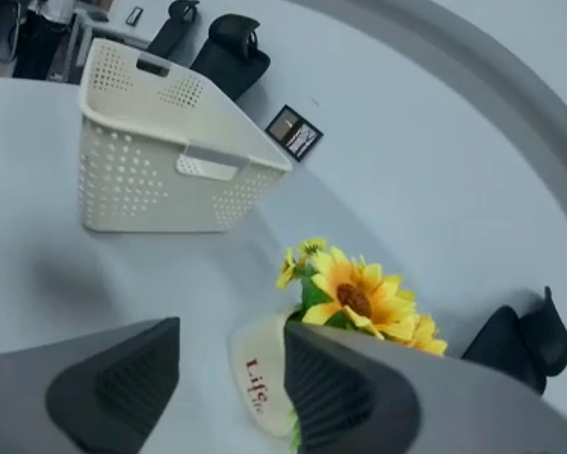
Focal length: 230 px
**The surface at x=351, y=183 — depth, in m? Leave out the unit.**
0.83

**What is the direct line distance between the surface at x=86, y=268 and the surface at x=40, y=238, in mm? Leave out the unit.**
60

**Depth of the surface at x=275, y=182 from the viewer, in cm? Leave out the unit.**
28

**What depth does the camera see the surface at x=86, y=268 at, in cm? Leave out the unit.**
17

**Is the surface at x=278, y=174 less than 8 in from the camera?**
No.

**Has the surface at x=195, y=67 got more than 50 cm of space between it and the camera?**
Yes.

